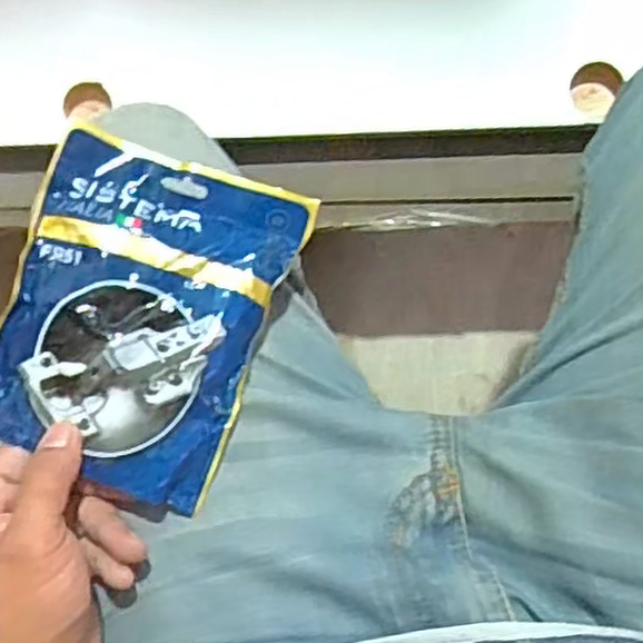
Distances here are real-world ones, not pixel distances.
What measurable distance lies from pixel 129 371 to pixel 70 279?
0.054 metres

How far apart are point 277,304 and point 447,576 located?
0.167 metres

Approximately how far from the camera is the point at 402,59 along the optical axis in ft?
1.882

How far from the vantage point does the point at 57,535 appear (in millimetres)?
351

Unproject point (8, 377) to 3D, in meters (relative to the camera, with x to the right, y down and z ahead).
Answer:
(-0.152, 0.027, 0.392)

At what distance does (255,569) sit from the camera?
37.8 cm

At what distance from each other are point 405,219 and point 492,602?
279 mm

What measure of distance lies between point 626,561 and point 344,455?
0.455 ft

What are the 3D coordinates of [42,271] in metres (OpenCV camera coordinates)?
(-0.138, -0.024, 0.397)

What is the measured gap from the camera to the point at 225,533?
0.384m

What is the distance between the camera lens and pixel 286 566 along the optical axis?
1.233 ft

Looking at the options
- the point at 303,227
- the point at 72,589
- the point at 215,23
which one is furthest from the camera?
the point at 215,23

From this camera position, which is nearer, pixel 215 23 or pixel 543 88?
pixel 543 88

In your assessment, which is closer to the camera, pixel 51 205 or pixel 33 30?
pixel 51 205

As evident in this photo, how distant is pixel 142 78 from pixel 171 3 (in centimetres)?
6.1

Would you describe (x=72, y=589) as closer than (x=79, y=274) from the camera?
Yes

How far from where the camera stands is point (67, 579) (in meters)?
0.346

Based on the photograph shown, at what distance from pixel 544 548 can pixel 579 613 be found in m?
0.031

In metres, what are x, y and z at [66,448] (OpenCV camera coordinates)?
(-0.117, 0.059, 0.372)

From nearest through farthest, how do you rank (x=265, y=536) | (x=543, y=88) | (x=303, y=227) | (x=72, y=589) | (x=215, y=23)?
1. (x=72, y=589)
2. (x=265, y=536)
3. (x=303, y=227)
4. (x=543, y=88)
5. (x=215, y=23)

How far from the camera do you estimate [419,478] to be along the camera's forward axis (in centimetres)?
40.3

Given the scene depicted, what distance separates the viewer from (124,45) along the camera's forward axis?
57.7 centimetres

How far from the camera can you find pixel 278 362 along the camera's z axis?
427mm
